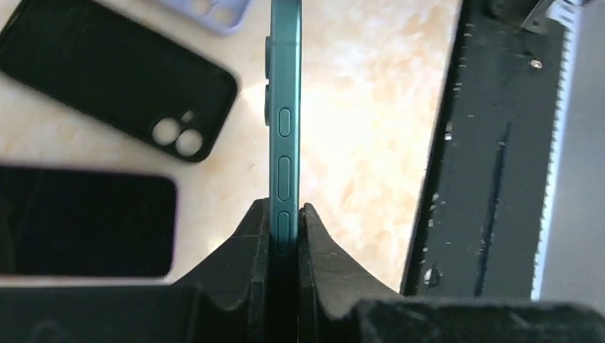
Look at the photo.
In the depth comparison of the surface at (554, 298) and the surface at (274, 131), the closer one is the surface at (274, 131).
Of the surface at (2, 84) and the surface at (482, 132), the one farther from the camera is the surface at (482, 132).
The distance between the lens and the surface at (550, 103) is 41 centimeters.
The camera sees the surface at (53, 25) at a depth of 27 centimeters.
The camera is separated from the surface at (307, 199) by 33 centimeters.
Taking depth into account, the surface at (550, 103) and the surface at (554, 298) are 18 centimeters apart.
